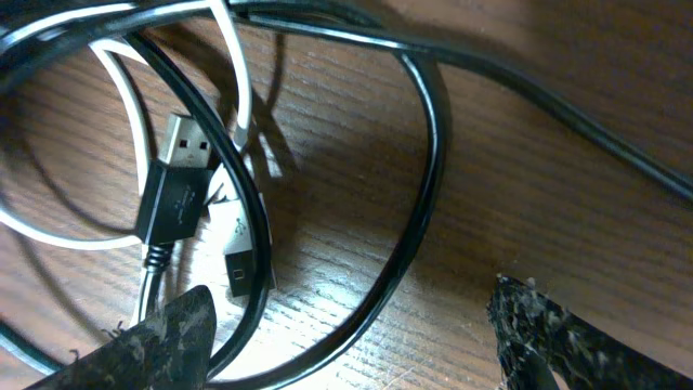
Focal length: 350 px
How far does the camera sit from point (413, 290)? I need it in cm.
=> about 9.9 cm
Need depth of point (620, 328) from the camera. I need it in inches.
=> about 3.7 in
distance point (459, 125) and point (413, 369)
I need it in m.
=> about 0.072 m
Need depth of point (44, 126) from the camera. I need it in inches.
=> about 4.0 in
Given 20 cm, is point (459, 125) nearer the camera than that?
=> yes
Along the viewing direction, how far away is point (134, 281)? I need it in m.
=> about 0.110 m
